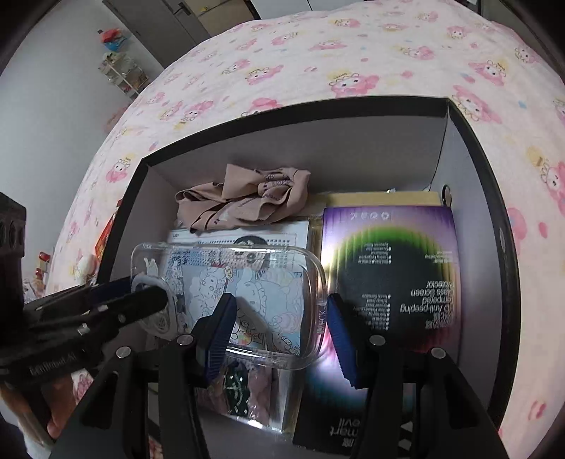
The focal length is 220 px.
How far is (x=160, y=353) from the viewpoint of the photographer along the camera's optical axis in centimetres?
6.4

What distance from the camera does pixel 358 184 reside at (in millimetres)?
192

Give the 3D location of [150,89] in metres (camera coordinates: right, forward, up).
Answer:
(-0.627, 0.727, 0.741)

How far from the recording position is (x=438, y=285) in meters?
0.113

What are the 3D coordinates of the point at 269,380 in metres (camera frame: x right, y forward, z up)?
(-0.007, 0.132, -0.098)

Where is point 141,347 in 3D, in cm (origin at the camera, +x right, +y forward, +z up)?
(-15.7, 19.0, -12.1)

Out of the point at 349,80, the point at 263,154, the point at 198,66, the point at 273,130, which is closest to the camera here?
the point at 273,130

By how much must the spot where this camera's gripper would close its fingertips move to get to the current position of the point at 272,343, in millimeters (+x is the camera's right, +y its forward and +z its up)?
(-5, 6, -31)

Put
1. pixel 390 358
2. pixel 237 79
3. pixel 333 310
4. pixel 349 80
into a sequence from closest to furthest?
pixel 390 358 < pixel 333 310 < pixel 349 80 < pixel 237 79

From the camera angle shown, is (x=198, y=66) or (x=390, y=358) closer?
(x=390, y=358)

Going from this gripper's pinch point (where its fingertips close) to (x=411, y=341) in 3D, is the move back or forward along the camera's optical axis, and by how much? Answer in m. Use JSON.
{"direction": "back", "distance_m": 0.021}

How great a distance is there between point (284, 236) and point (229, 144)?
94mm

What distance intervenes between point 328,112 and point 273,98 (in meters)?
0.233

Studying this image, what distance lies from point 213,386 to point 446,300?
0.171 m

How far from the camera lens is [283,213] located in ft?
0.560

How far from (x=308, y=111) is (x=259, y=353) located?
17.2 centimetres

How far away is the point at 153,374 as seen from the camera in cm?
6.0

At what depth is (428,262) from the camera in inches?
4.77

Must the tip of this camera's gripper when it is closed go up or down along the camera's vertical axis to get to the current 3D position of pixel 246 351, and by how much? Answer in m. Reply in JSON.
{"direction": "down", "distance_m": 0.040}

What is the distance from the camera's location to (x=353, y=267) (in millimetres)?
142

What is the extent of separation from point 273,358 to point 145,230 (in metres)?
0.190

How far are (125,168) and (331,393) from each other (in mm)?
569

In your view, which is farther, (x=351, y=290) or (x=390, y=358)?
(x=351, y=290)

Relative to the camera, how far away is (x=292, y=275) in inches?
5.53

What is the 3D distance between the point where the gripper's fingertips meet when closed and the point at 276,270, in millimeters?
22

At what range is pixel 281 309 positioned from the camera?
0.138 meters
